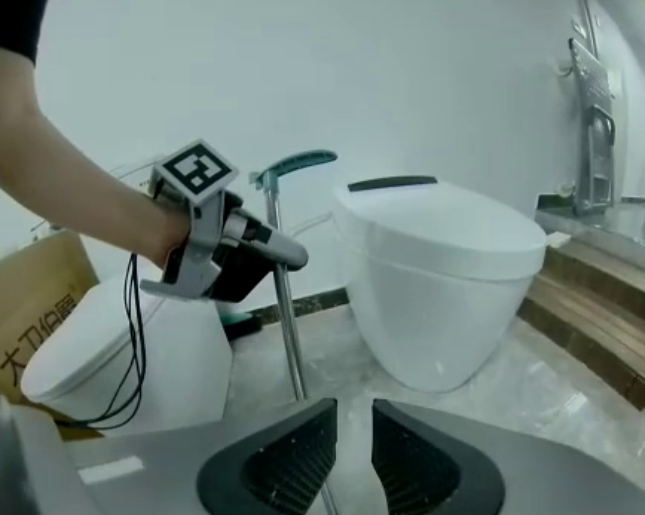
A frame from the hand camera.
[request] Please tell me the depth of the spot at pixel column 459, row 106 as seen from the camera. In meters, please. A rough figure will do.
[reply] approximately 0.80 meters
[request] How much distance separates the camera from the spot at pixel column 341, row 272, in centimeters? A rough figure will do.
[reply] approximately 96 centimeters
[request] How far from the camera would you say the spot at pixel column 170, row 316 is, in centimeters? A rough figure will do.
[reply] approximately 47 centimeters
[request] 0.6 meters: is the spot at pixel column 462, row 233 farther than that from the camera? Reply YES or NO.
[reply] NO
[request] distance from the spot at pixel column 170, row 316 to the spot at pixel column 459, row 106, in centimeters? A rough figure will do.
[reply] approximately 127 centimeters
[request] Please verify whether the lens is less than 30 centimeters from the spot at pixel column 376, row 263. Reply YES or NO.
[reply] NO
